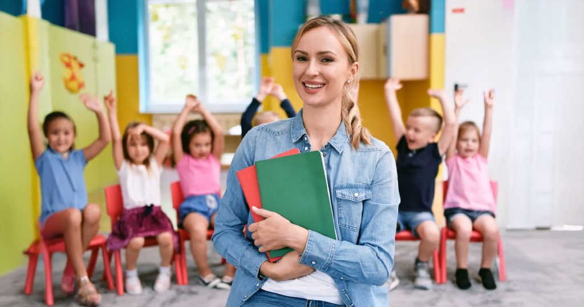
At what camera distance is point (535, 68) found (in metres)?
3.99

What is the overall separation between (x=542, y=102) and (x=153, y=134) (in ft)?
9.47

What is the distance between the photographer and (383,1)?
494cm

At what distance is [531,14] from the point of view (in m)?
3.95

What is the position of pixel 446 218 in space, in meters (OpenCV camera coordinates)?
(0.88, 0.37, 3.04)

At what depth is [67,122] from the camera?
274cm

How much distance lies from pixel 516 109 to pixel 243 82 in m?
4.06

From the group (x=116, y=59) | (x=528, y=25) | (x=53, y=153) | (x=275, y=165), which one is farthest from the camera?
(x=116, y=59)

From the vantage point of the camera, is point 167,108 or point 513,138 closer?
point 513,138

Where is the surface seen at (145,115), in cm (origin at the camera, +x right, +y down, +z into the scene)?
(-187, -49, 679)

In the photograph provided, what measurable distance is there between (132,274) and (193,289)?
12.8 inches

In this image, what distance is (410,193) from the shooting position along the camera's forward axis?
2930mm

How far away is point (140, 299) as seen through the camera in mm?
2627

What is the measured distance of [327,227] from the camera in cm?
112

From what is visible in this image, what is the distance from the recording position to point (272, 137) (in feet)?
4.05

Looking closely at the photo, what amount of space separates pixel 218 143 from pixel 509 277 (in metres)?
1.82

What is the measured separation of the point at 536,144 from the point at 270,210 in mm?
3505

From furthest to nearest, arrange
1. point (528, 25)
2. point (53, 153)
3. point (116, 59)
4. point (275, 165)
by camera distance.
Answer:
point (116, 59), point (528, 25), point (53, 153), point (275, 165)

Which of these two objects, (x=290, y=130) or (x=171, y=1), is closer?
(x=290, y=130)

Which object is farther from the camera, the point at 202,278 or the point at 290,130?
the point at 202,278

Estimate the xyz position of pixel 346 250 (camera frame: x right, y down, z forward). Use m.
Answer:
(0.12, 0.20, 1.12)

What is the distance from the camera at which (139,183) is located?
291 centimetres

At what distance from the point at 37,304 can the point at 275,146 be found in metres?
1.95
